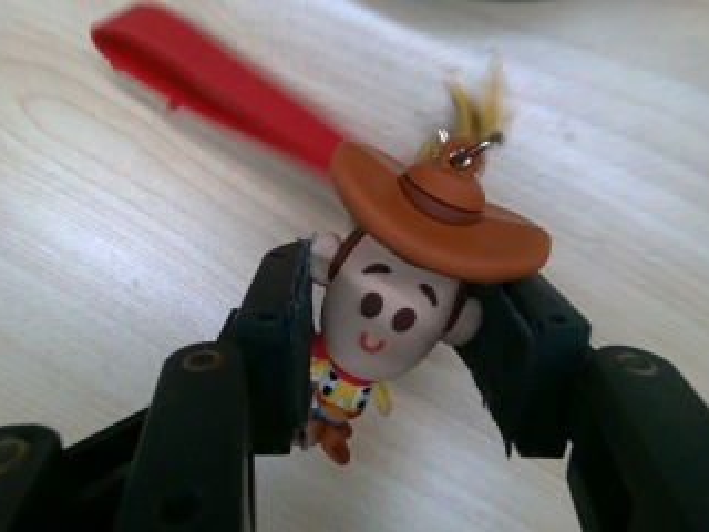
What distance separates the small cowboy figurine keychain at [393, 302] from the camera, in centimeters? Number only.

8.7

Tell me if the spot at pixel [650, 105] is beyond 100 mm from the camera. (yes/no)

yes

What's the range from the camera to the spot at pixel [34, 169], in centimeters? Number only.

15.0

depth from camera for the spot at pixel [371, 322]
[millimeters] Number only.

89

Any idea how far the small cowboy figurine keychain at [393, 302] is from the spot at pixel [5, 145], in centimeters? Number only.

13.9

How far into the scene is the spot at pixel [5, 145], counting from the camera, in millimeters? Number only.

149

